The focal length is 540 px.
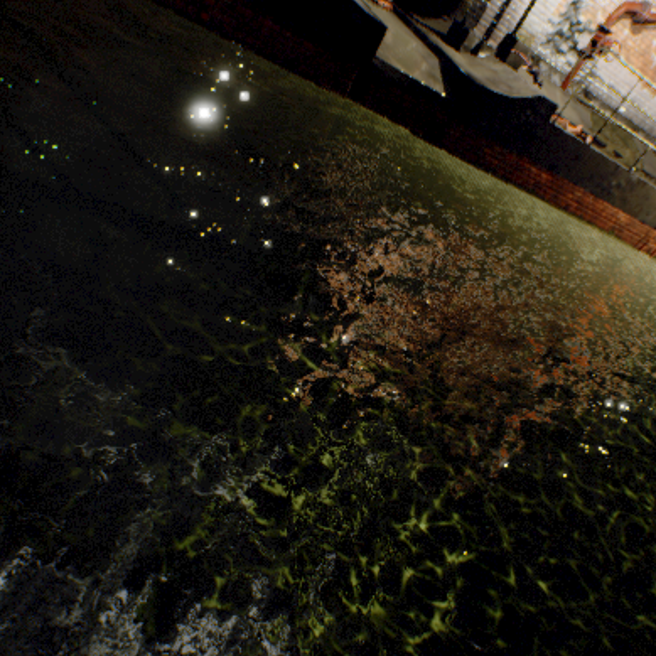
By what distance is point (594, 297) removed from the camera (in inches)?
491

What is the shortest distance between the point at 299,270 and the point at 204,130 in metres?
2.91

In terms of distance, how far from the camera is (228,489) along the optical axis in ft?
23.8

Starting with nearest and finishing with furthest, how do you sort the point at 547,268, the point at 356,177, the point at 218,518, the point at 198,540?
the point at 198,540, the point at 218,518, the point at 356,177, the point at 547,268

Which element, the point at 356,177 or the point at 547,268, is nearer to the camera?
the point at 356,177

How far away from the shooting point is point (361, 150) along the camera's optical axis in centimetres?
958

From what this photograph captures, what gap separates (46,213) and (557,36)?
9.94 meters

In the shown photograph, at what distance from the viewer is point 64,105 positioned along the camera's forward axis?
8.23 m

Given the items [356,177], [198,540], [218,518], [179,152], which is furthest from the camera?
[356,177]

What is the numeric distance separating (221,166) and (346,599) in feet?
22.5

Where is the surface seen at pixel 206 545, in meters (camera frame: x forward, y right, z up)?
(6.39, -1.44, -2.63)

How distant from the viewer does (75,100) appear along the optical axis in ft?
26.9

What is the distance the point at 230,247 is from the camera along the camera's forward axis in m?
9.91

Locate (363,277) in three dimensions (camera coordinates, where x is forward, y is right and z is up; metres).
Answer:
(11.09, 0.75, 0.98)

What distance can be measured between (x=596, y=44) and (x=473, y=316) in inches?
231

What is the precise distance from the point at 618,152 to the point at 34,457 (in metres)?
11.9

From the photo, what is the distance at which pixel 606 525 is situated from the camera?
10606mm

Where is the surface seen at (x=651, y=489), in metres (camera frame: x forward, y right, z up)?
(12.64, 8.14, -4.08)

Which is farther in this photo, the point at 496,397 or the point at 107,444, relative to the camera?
the point at 496,397

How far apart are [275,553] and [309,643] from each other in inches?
46.8

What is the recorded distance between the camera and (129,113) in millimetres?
8431

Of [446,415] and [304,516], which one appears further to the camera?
[446,415]

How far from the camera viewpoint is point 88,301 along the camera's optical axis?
840 cm
